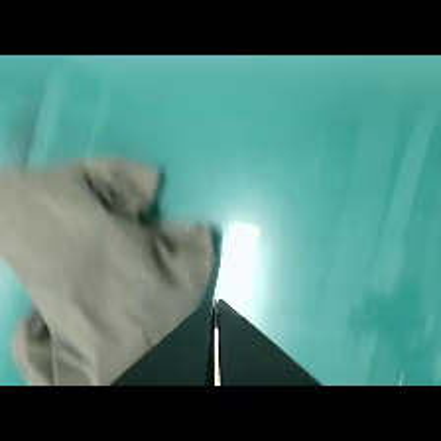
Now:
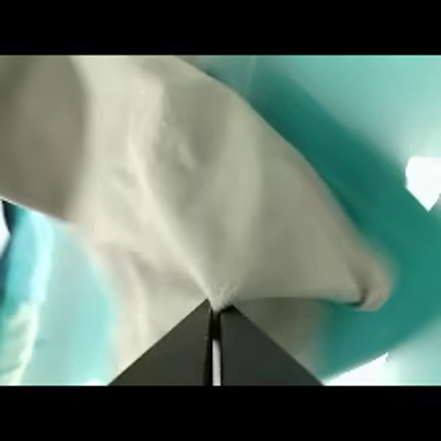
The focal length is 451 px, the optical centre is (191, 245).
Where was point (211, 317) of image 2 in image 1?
on the gripper
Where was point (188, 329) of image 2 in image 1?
on the gripper
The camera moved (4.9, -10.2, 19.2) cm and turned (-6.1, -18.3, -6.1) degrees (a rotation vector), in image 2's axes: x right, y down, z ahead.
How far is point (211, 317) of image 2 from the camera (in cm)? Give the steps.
Match in image 1: it moves with the camera, so can't triangulate
Depth ≈ 14.9 cm
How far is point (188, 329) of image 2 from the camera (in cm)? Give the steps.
Match in image 1: it moves with the camera, so can't triangulate
Depth ≈ 13.6 cm
